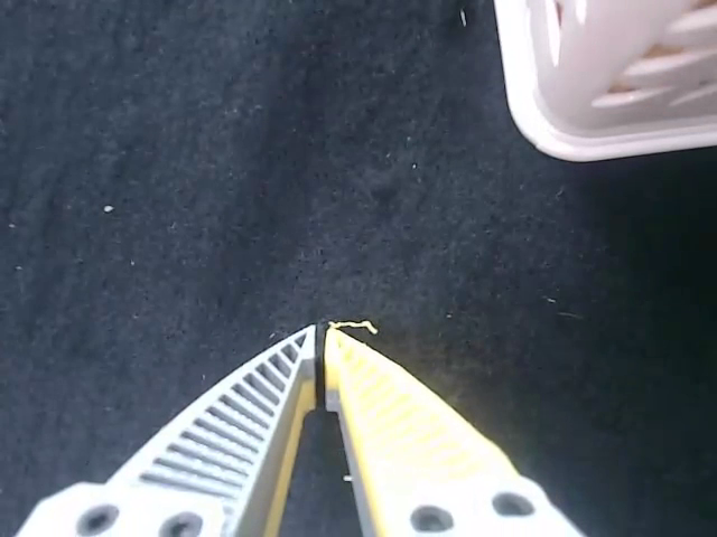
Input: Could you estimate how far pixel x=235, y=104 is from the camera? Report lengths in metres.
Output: 0.149 m.
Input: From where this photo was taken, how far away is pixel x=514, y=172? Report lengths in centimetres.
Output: 14.1 cm.
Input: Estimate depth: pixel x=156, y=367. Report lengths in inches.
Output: 5.7 in.
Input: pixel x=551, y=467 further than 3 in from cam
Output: Yes.
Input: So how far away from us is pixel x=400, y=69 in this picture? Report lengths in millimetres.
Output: 146 mm.
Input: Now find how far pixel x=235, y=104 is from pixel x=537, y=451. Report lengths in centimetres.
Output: 12.8 cm.
